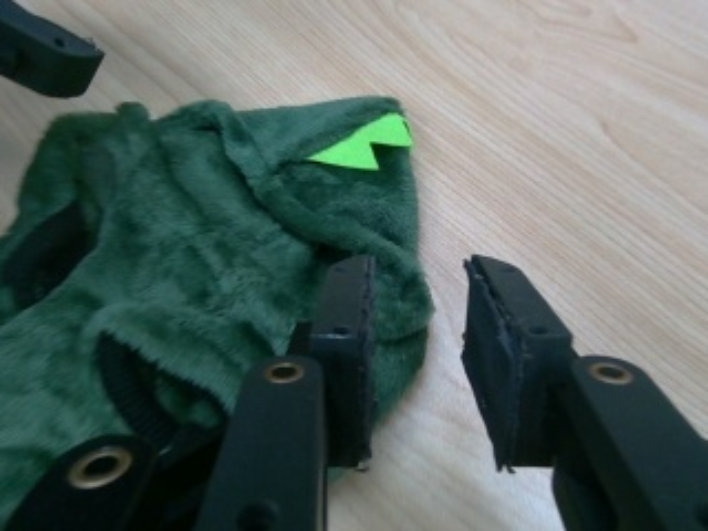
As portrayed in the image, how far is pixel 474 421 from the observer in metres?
0.145

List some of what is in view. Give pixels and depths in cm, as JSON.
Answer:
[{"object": "fleece", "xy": [164, 253], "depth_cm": 16.5}]

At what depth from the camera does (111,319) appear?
140 mm

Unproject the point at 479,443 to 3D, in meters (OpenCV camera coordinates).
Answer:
(0.038, 0.054, 0.142)

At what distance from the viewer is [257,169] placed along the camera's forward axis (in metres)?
0.176

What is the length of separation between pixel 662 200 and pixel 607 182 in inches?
0.79

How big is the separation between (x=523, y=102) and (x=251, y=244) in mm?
125

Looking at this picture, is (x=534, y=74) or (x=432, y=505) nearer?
(x=432, y=505)

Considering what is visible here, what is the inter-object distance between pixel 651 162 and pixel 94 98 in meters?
0.243

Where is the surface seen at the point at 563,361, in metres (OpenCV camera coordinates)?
(0.032, 0.015, 0.072)

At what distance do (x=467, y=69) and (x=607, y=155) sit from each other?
2.76 inches

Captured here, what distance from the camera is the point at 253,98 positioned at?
0.216m

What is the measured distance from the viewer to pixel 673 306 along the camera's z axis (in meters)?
0.152

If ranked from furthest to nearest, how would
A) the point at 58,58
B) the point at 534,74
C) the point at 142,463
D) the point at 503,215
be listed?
the point at 534,74, the point at 503,215, the point at 58,58, the point at 142,463

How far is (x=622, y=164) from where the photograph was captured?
0.177 meters

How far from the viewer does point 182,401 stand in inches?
4.97

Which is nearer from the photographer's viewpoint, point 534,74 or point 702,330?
point 702,330

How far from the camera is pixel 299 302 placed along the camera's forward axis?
0.152 metres
